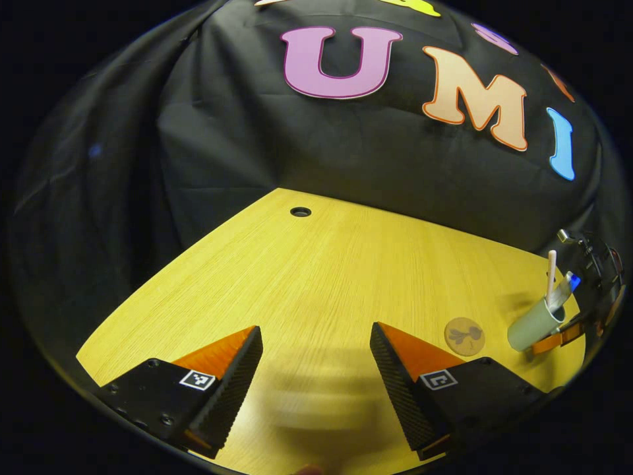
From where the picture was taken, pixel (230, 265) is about 34.9 centimetres away.
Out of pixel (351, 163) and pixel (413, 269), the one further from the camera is pixel (351, 163).
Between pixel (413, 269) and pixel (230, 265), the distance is 35.2 centimetres.
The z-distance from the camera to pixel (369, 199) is 59.6 centimetres.
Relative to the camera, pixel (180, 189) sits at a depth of 58.2 centimetres.
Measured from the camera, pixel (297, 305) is 29.4 centimetres away.
